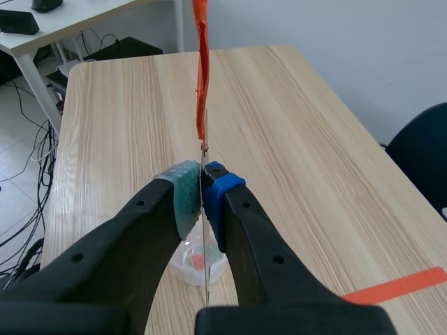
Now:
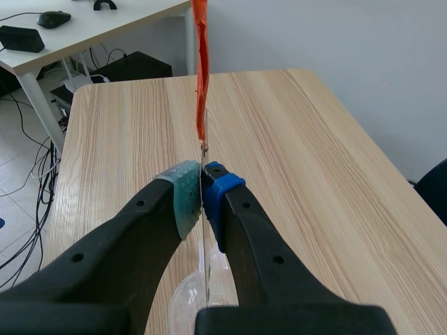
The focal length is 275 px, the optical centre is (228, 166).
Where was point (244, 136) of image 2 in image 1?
[228, 105]
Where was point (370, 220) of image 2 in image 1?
[339, 173]
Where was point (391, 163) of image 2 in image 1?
[362, 126]
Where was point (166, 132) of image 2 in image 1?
[156, 104]
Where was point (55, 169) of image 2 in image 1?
[54, 152]
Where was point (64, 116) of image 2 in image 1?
[60, 100]
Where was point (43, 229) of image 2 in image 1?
[45, 209]
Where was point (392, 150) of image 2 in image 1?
[375, 124]
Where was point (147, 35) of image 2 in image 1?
[137, 20]
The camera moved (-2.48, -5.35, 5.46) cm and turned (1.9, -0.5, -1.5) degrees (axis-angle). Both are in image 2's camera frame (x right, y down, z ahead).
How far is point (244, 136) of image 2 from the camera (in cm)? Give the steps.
Same point in image 1: (228, 105)
Lens distortion: small
Without the rotation = (228, 105) rotated by (-1.9, 0.5, 1.5) degrees = (232, 115)
Parallax in y = 115 - 136 = -21 px
Pixels from centre = 115 - 166 = -51 px
Depth = (focal length · move down - pixels from centre · move ahead) / parallax = (275 · (-5.35) - (-51) · 5.46) / (-21) = (-1471.25 - (-278.46)) / (-21) = -1192.79 / (-21) = 56.8 cm
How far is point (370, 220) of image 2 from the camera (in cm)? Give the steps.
Same point in image 1: (339, 173)
Lens distortion: small
Without the rotation = (339, 173) rotated by (-1.9, 0.5, 1.5) degrees = (342, 185)
Parallax in y = 185 - 220 = -35 px
Pixels from centre = 185 - 166 = 19 px
Depth = (focal length · move down - pixels from centre · move ahead) / parallax = (275 · (-5.35) - 19 · 5.46) / (-35) = (-1471.25 - 103.74) / (-35) = -1574.99 / (-35) = 45.0 cm
